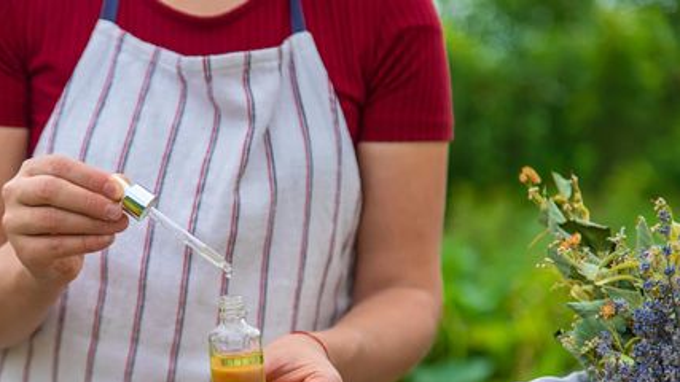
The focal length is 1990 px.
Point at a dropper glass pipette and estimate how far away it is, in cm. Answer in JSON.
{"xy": [147, 207], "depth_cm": 140.7}
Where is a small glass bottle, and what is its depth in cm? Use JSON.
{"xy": [236, 368], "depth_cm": 139.5}
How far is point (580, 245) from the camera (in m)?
1.375
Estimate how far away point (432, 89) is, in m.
1.705
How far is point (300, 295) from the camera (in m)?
1.693
